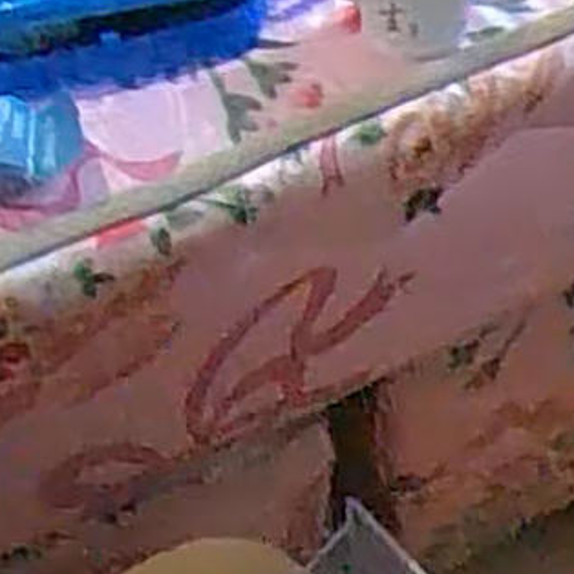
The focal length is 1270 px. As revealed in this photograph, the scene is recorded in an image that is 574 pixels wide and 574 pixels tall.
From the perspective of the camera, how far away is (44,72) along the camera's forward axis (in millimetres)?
612

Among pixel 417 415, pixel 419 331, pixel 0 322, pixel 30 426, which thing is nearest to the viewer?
pixel 0 322

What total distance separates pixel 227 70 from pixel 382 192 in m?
0.095

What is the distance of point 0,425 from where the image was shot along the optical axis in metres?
0.574

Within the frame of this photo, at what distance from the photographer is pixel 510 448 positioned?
2.845 feet

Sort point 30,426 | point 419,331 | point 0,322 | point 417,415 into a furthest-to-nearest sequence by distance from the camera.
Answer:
point 417,415, point 419,331, point 30,426, point 0,322

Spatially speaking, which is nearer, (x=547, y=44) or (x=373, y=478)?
(x=547, y=44)

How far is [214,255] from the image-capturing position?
57.3 centimetres

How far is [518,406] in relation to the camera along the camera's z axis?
0.846 metres

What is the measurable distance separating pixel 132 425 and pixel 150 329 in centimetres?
6.4

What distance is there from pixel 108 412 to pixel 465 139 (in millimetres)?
213

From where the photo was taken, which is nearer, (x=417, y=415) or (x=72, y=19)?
(x=72, y=19)

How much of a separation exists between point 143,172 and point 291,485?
0.301m

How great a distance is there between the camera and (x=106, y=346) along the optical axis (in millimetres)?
570

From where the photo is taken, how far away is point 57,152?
564mm

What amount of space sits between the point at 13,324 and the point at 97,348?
48 millimetres

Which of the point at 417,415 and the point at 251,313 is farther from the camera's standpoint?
the point at 417,415

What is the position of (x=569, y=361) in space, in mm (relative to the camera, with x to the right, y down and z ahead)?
(189, 49, 840)

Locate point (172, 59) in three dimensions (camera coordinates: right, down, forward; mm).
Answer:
(-54, -109, 621)

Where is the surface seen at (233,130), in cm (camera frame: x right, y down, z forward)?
(-2.4, -7.1, 59.0)

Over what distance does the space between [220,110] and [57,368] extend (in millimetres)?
141

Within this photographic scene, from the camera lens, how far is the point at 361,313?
0.636 metres

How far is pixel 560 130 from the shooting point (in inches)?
25.37
